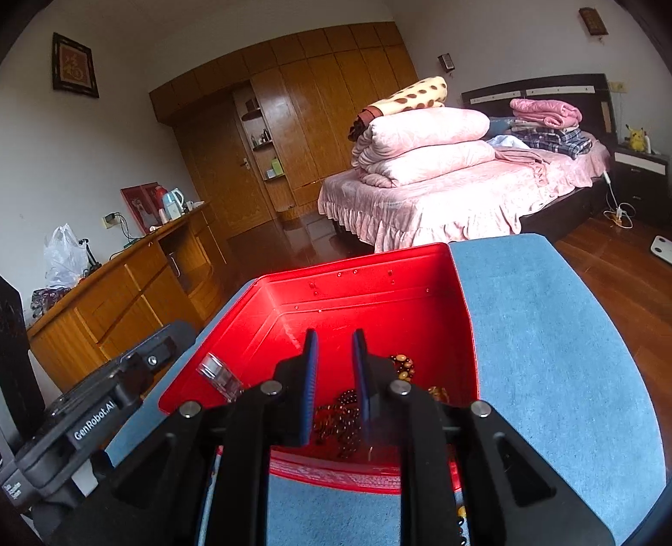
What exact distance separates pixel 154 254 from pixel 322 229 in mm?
1897

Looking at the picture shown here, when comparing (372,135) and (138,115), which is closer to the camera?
(372,135)

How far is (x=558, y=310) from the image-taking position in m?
0.202

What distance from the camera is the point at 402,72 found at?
290.8 centimetres

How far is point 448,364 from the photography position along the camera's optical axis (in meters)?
0.211

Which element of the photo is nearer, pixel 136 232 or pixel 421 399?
pixel 421 399

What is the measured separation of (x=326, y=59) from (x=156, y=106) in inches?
93.19

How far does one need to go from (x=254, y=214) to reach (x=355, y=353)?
12.923 ft

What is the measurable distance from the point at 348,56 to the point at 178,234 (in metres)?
3.126

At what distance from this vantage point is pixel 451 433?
0.063m

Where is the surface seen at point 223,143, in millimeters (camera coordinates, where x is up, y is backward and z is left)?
(1861, -3246, 1621)

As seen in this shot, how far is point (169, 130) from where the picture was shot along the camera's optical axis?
2853 millimetres

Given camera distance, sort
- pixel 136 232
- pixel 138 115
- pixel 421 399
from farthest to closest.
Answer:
1. pixel 138 115
2. pixel 136 232
3. pixel 421 399

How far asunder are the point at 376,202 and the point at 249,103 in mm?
2954

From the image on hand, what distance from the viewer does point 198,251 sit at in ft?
5.845

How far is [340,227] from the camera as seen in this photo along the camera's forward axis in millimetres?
2395

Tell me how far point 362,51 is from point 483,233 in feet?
11.231

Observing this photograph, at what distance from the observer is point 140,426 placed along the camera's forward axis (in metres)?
0.232

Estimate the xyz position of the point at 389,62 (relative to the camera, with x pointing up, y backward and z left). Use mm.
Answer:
(2984, -2816, -772)

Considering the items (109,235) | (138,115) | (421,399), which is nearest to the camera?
(421,399)

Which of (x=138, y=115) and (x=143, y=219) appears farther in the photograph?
(x=138, y=115)

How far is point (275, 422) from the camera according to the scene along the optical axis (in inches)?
2.57

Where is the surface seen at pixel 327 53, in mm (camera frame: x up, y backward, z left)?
(2917, -2634, 109)
